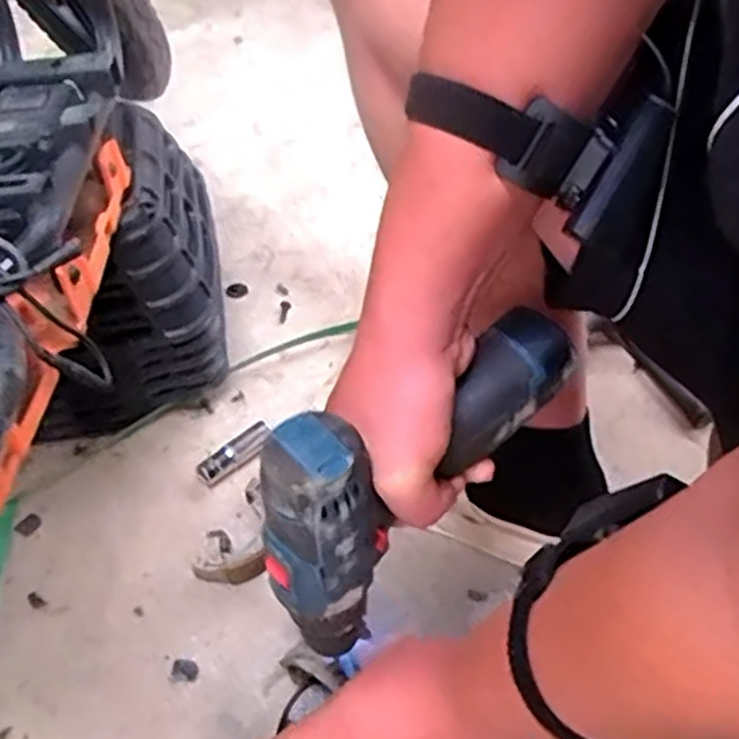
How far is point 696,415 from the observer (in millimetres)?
814

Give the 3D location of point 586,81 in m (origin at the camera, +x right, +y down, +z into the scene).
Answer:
(0.089, -0.118, 0.324)

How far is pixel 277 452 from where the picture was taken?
348 millimetres

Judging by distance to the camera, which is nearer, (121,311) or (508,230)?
(508,230)

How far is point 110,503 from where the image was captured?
2.306 ft

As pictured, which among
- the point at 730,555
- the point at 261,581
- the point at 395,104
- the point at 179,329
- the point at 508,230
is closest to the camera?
the point at 730,555

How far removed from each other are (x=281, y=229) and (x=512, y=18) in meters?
0.765

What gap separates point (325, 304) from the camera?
36.83 inches

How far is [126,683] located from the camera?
0.579 metres

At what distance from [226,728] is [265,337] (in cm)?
43.1

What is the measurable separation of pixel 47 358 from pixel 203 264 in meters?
0.274

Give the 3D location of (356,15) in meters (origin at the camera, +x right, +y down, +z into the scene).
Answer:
(-0.007, -0.208, 0.464)

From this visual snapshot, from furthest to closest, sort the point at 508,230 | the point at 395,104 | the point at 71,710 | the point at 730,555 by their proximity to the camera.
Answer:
1. the point at 71,710
2. the point at 395,104
3. the point at 508,230
4. the point at 730,555

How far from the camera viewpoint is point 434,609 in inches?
25.13

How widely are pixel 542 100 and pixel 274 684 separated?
455 mm

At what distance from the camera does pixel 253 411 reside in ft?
2.580

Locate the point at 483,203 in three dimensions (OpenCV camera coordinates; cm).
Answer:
(4.9, -7.2, 34.5)

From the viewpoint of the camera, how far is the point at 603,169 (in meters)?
0.358

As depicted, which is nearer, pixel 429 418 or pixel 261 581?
pixel 429 418

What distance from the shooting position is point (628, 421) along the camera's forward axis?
0.808 meters

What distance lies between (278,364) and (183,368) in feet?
0.425

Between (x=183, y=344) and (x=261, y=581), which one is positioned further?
(x=183, y=344)

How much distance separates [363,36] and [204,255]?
0.339m
